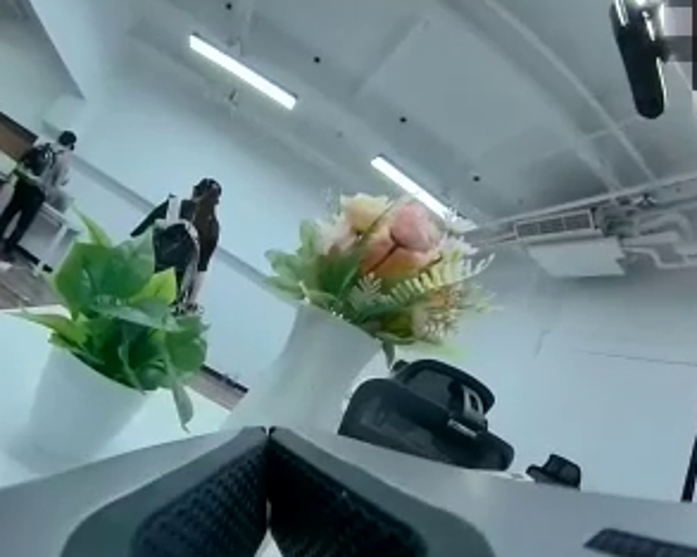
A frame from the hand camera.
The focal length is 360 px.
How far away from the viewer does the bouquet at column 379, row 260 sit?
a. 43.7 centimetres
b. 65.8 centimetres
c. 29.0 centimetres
c. 29.0 centimetres
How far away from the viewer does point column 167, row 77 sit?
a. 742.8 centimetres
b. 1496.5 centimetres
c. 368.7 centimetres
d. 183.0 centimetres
c. 368.7 centimetres
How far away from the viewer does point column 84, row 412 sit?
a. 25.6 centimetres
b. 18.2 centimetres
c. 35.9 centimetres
a. 25.6 centimetres
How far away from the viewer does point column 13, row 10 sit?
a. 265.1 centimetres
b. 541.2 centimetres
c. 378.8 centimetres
a. 265.1 centimetres
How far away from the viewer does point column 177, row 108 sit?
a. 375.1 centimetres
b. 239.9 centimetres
a. 375.1 centimetres
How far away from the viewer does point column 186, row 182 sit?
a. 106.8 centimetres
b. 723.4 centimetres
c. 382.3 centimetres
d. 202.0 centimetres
c. 382.3 centimetres
